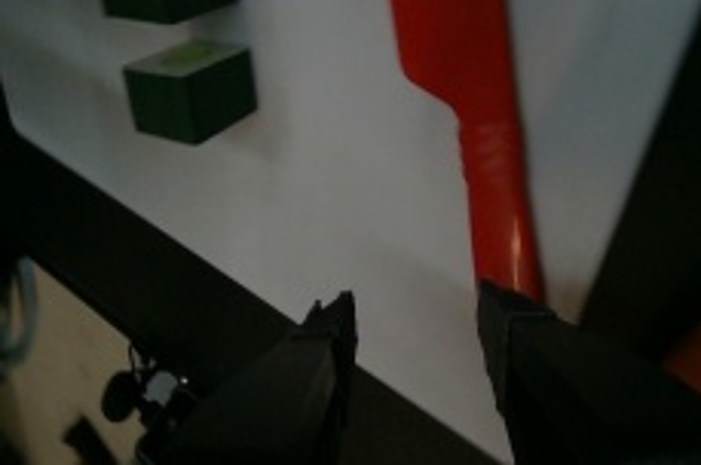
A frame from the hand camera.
Tip to tip, the dark green block seen at column 194, row 93 measures about 5.0 cm.
